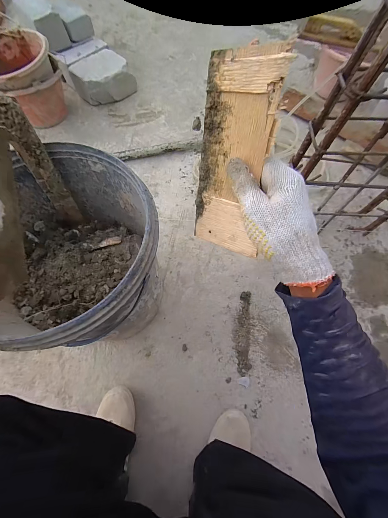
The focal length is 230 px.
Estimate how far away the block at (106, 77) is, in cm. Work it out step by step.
Edge pixels: (75, 89), (127, 66)
Real span ≈ 22.6 cm
Span in pixels = √((127 − 75)² + (89 − 66)²) = 57 px
Depth = focal length × real span / span in pixels = 230 × 22.6 / 57 = 91.2 cm
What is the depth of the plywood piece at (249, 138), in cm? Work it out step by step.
Edge pixels: (256, 43), (216, 244)
Real span ≈ 23.7 cm
Span in pixels = √((256 − 216)² + (244 − 43)²) = 205 px
Depth = focal length × real span / span in pixels = 230 × 23.7 / 205 = 26.6 cm
